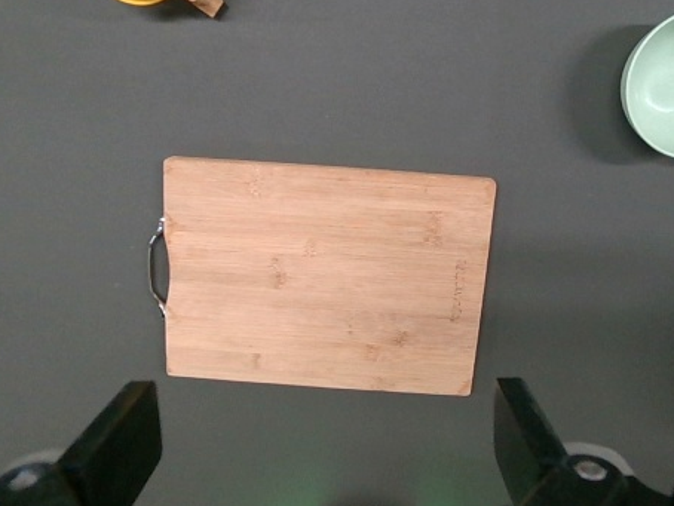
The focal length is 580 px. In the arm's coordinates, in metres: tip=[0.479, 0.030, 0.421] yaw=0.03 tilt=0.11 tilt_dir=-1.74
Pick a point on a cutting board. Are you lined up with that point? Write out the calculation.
Cutting board: at (319, 275)
Where the gripper would land: (363, 180)
Gap right in the image ≈ -0.047 m
Gap up in the image ≈ -0.100 m
Image right, in the arm's axes = (cos(yaw), sin(yaw)) = (cos(0.03), sin(0.03)) = (1.000, 0.030)
Image up, in the arm's axes = (-sin(yaw), cos(yaw)) = (-0.030, 1.000)
Move = gap right * image right + gap up * image up = -0.047 * (1.000, 0.030) + (-0.100) * (-0.030, 1.000) = (-0.044, -0.101) m
New position = tip + move = (0.479, 0.030) + (-0.044, -0.101) = (0.435, -0.071) m
Distance to move = sqrt((-0.044)^2 + (-0.101)^2) = 0.110 m
Lined up (within 0.02 m)? 0.110 >= 0.02, so no
